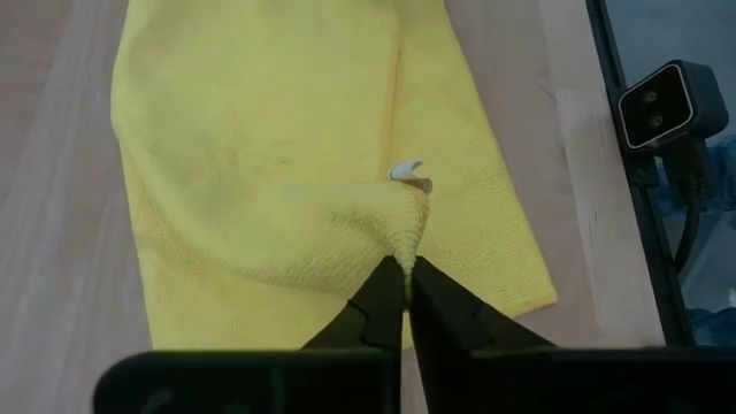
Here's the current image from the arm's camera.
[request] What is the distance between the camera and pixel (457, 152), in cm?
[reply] 24 centimeters
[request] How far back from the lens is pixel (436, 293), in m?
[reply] 0.08 meters
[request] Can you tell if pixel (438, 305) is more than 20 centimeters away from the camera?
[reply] no
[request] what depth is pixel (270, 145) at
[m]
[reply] 0.21 meters
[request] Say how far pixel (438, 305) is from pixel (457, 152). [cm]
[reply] 18 centimeters
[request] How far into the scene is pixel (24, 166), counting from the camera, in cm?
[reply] 20 centimeters
